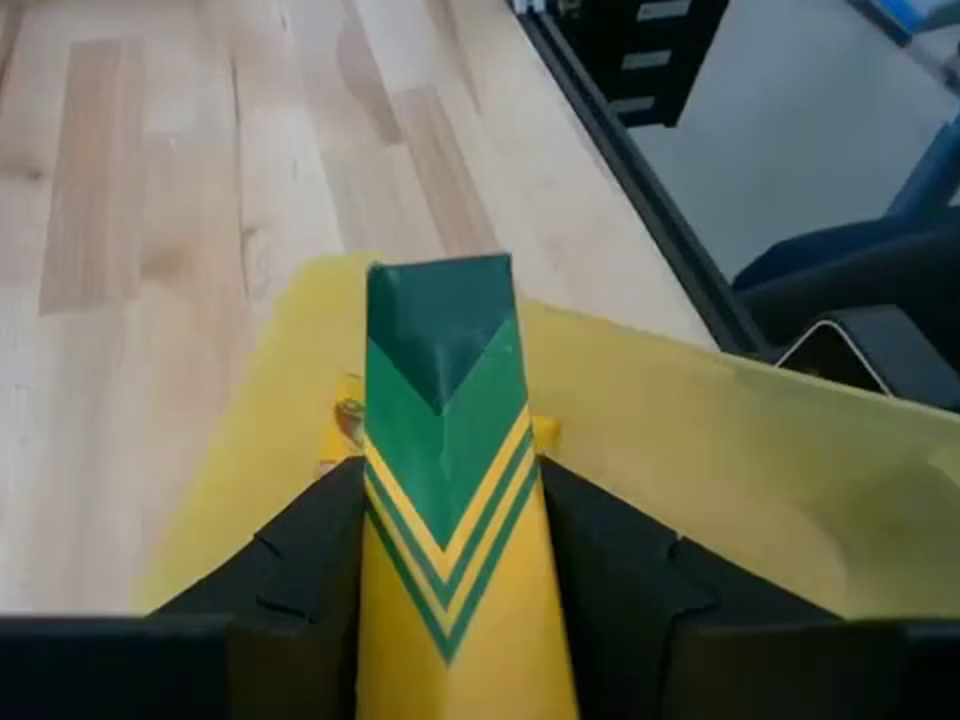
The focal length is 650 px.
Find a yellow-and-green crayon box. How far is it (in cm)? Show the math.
Location: (439, 451)
Opposite edges: (365, 487), (541, 487)
Size in pixels = 541 - 365 = 176 px
Actual size ≈ 2.4 cm
Distance from the camera = focal length × actual size / size in pixels = 650 × 2.4 / 176 = 8.9 cm
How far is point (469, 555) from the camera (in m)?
0.08
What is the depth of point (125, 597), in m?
0.21
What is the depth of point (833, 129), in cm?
174.0
